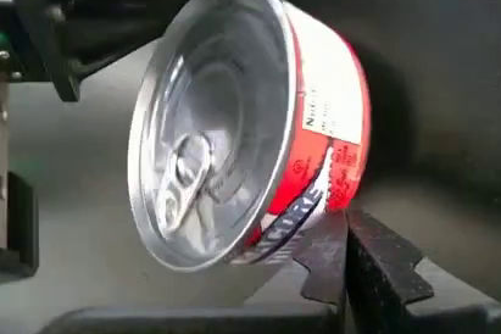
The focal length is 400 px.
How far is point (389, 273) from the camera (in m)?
0.07
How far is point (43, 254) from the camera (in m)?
0.27
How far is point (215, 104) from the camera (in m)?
0.12
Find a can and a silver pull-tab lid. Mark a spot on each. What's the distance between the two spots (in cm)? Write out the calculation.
Can: pixel (249, 137), depth ≈ 11.5 cm
Silver pull-tab lid: pixel (182, 181), depth ≈ 13.0 cm
Offset across the image ≈ 2.8 cm
Depth offset = 13.0 - 11.5 = 1.5 cm
Distance = sqrt(offset across the image^2 + depth offset^2) = sqrt(2.8^2 + 1.5^2) = 3.2 cm
